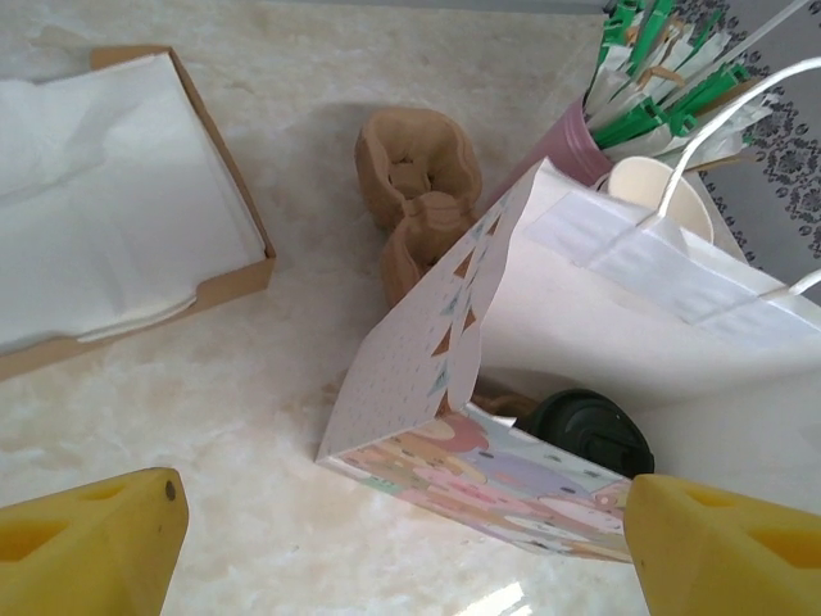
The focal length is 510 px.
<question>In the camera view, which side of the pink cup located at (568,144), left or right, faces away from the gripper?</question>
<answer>right</answer>
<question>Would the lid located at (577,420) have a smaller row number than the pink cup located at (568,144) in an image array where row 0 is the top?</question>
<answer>no</answer>
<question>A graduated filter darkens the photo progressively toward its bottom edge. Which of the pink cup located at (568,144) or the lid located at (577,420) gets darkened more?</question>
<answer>the lid</answer>
